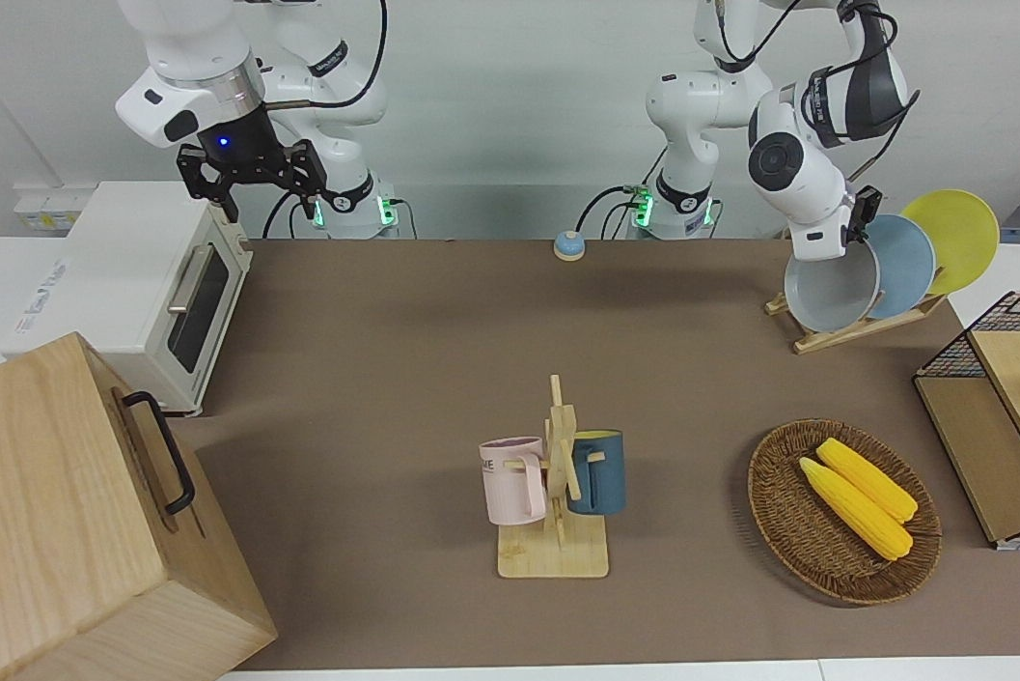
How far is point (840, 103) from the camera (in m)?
0.731
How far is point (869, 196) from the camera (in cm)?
90.9
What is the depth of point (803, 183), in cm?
74.0
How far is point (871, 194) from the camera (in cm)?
90.8
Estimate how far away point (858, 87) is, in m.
0.714
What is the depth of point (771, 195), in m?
0.768
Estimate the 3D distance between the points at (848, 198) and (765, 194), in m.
0.143
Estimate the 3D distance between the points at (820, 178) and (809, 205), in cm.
4.0
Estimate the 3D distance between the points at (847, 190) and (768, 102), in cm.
16.3
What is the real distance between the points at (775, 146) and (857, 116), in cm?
10.0
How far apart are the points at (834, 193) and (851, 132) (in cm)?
8.0
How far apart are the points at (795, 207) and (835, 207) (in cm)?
7.2
